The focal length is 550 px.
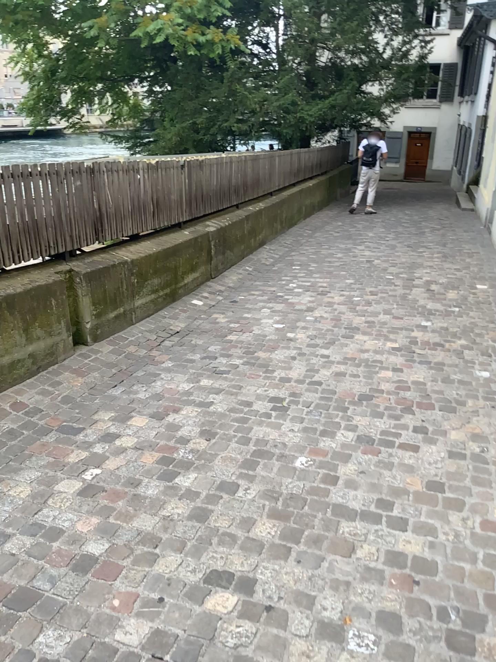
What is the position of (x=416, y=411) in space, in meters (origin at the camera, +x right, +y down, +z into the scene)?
(0.96, 0.50, 3.11)

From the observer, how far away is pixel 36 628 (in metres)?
1.69

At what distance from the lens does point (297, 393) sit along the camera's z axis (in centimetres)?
334

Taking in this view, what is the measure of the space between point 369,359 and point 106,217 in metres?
2.19

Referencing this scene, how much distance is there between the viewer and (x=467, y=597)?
70.7 inches

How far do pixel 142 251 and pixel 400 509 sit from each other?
9.72 feet

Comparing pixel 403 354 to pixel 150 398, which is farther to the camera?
pixel 403 354

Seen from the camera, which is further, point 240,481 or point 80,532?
point 240,481

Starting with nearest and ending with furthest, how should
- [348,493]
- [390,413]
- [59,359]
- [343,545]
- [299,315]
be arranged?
1. [343,545]
2. [348,493]
3. [390,413]
4. [59,359]
5. [299,315]

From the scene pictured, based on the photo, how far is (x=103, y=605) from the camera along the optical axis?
5.82 feet

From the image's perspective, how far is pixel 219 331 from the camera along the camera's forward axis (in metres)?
4.45

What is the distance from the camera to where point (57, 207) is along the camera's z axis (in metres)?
3.53

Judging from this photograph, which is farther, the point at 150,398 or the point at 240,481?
the point at 150,398

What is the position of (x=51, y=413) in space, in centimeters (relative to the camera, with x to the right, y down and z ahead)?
(-107, 49, 301)

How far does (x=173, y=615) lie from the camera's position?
5.69ft

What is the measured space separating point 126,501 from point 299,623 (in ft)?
2.99

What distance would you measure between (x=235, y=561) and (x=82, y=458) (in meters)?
1.01

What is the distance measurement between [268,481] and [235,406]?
77cm

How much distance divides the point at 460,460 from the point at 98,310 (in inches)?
101

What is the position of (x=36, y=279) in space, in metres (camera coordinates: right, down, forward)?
(-1.30, -0.27, 3.38)

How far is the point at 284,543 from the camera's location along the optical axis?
6.75 feet

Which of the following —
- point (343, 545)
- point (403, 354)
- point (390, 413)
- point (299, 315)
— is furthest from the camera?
point (299, 315)

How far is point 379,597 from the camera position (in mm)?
1798
